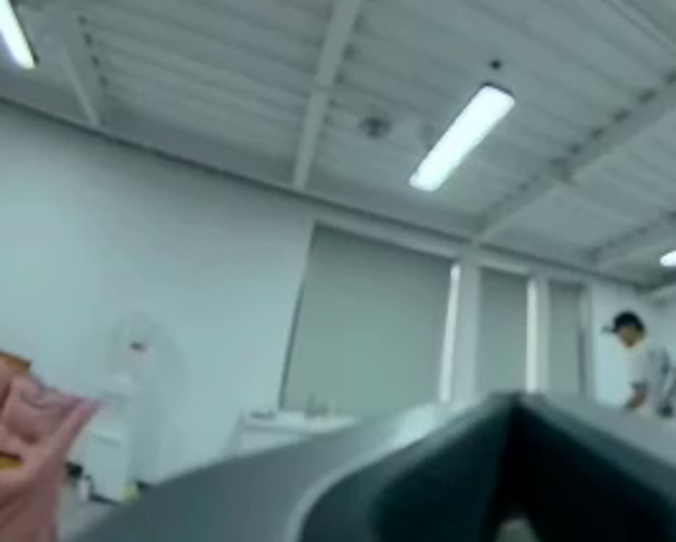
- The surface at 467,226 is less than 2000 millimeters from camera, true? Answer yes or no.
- no
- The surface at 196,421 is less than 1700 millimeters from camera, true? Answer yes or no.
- no
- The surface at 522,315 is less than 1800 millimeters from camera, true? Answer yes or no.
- no
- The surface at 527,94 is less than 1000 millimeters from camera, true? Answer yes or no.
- no
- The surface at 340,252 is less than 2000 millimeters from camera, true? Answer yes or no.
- no
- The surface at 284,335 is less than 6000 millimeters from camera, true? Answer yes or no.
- yes
